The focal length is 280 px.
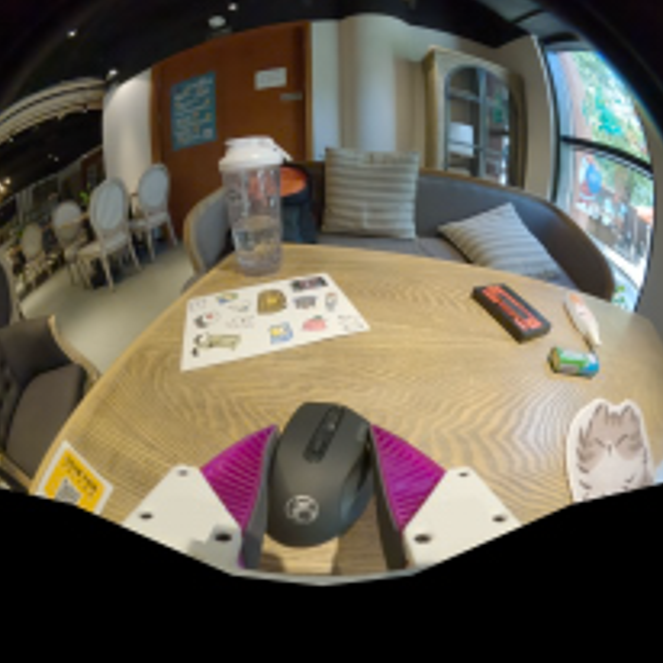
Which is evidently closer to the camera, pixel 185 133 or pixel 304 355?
pixel 304 355

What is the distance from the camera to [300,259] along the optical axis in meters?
0.50

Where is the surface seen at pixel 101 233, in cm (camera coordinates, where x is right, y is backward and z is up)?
(-209.7, -178.8, 90.2)

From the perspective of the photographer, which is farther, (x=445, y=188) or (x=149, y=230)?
(x=149, y=230)

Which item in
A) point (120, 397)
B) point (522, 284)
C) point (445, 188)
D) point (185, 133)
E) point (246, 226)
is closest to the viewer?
point (120, 397)

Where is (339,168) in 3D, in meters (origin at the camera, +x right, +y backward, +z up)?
(0.042, -1.127, 0.736)

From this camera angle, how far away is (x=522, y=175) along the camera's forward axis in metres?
1.70

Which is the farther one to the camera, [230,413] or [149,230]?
[149,230]

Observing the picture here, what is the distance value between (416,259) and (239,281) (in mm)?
325

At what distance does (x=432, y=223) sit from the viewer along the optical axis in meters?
1.23

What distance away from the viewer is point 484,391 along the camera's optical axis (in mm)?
253

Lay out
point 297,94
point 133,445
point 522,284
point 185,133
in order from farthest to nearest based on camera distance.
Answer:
point 185,133, point 297,94, point 522,284, point 133,445

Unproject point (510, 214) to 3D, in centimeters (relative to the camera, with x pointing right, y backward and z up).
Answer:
(88.5, -108.8, 57.5)

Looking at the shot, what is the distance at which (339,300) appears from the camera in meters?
0.38

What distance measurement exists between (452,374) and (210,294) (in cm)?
35.2

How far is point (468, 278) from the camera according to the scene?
0.45 metres

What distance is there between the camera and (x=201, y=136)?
2.27 meters

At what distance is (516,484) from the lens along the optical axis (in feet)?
0.55

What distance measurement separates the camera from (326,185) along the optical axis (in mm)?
1194

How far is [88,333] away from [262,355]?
2299 millimetres

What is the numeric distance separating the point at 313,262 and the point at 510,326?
0.34m

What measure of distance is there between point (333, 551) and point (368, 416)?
0.12 metres

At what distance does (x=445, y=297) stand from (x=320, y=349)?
215mm
